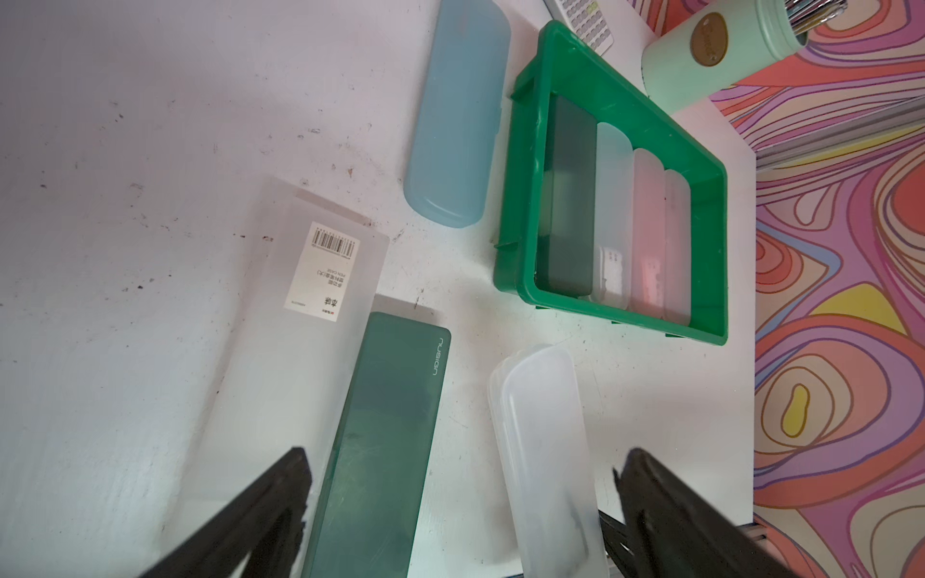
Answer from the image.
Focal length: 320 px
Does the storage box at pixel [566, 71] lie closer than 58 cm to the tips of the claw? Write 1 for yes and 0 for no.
1
